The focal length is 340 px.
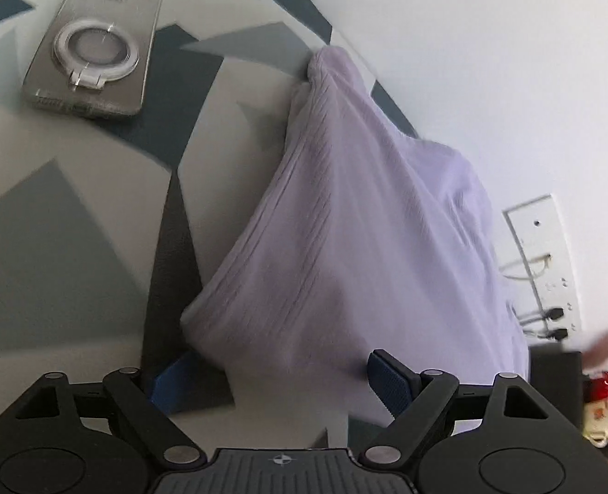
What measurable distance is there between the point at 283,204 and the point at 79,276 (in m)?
0.10

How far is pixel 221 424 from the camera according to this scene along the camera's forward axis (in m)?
0.14

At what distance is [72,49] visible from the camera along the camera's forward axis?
14.2 centimetres

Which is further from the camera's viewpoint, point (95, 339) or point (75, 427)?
point (95, 339)

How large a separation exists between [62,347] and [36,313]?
0.02m

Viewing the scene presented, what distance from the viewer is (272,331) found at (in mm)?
131

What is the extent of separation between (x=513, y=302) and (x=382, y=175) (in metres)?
0.60

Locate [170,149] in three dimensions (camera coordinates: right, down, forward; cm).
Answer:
(-7.4, -5.6, 17.9)

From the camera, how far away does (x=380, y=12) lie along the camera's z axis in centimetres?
36.6

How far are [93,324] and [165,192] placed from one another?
77 millimetres

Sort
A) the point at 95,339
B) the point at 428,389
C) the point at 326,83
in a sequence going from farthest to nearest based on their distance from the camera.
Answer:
the point at 326,83 → the point at 95,339 → the point at 428,389

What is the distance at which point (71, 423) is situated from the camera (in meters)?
0.06

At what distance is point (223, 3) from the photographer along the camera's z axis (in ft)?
0.88

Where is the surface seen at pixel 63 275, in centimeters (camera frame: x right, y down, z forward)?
(-10.3, 1.0, 12.3)

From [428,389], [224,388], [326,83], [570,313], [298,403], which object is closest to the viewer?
[428,389]

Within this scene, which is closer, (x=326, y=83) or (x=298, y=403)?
(x=298, y=403)

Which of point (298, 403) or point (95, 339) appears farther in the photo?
point (298, 403)

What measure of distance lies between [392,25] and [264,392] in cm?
44.5

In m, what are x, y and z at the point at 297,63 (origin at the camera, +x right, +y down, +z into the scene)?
(-0.003, -0.178, 0.300)

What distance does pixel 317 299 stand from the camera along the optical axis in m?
0.14

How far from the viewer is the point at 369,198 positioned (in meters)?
0.19

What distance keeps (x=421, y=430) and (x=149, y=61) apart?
0.25 m

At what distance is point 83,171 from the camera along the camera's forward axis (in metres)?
0.14
